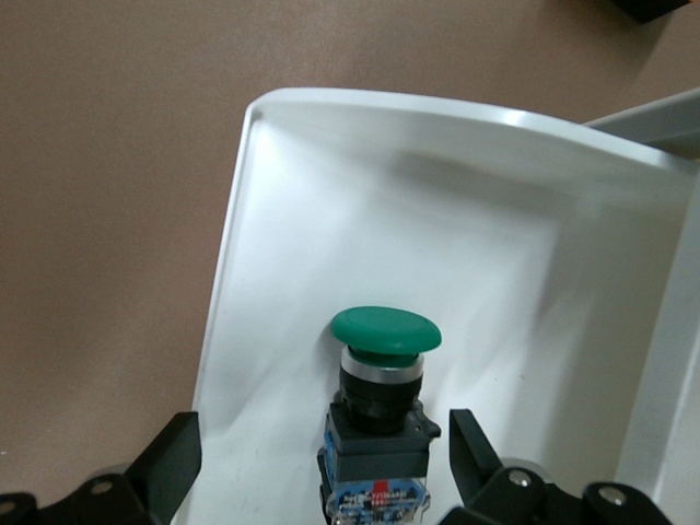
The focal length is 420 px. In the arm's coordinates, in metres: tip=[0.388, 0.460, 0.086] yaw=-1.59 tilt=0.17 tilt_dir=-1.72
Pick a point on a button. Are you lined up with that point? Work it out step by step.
Button: at (382, 407)
Going straight down, the gripper lands at: (324, 418)
Gap right in the image ≈ 0.018 m
Gap up in the image ≈ 0.015 m
Image right, in the arm's axes = (cos(yaw), sin(yaw)) = (cos(-1.59), sin(-1.59)) = (-0.019, -1.000)
Image up, in the arm's axes = (-sin(yaw), cos(yaw)) = (1.000, -0.019)
Move = gap right × image right + gap up × image up = 0.018 × (-0.019, -1.000) + 0.015 × (1.000, -0.019) = (0.015, -0.018) m
Goal = tip + move = (0.388, 0.460) + (0.015, -0.018) = (0.403, 0.442) m
Distance to move = √(0.015² + (-0.018)²) = 0.023 m
Lined up (within 0.02 m)? 0.023 ≥ 0.02, so no
